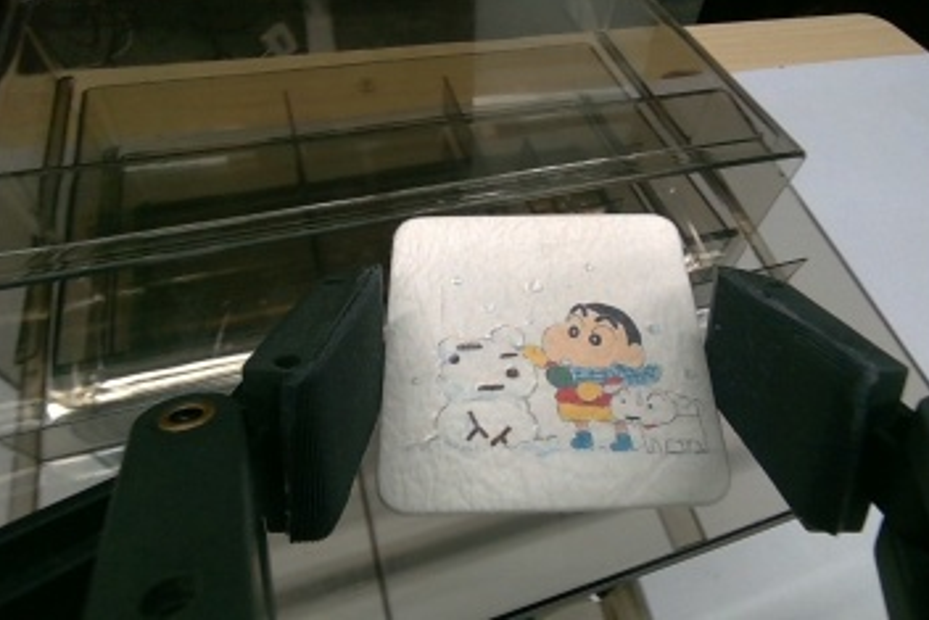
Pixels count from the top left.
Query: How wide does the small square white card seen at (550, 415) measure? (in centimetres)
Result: Approx. 5.1cm.
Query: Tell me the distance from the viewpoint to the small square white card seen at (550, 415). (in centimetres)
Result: Approx. 8.8cm.
